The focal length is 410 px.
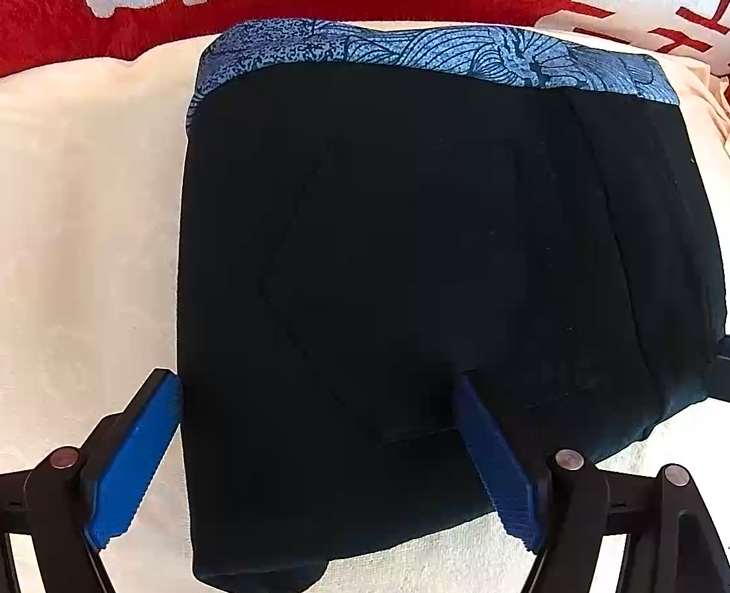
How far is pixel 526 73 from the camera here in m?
0.157

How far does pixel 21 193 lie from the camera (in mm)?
186

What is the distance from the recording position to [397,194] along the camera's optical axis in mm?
131

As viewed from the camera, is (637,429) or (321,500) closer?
(321,500)

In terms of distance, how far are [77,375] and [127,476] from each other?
0.144 meters

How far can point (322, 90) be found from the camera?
0.132 m

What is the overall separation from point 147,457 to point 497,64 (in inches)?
7.53

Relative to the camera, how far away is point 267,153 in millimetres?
126

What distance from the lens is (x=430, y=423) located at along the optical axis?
0.379ft

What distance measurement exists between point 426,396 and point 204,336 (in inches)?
2.67

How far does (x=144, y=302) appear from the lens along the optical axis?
192 millimetres

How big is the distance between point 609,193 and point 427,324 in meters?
0.104

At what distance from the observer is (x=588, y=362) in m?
0.131

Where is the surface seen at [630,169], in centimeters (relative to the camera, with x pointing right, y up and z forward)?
(12.5, 5.4, 15.5)

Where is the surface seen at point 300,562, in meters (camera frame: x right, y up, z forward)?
(-0.016, -0.077, 0.100)

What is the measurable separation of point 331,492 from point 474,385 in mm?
48

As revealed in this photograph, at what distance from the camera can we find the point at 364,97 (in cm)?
13.5

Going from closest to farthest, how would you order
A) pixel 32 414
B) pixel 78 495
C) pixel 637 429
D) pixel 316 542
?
pixel 78 495
pixel 316 542
pixel 637 429
pixel 32 414

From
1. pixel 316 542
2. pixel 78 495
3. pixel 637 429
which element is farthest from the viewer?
pixel 637 429

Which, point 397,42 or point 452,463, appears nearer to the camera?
point 452,463

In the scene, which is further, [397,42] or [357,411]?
[397,42]

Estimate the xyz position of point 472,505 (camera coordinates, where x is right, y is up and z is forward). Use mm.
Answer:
(34, -64, 112)

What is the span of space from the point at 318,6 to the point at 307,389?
234 millimetres
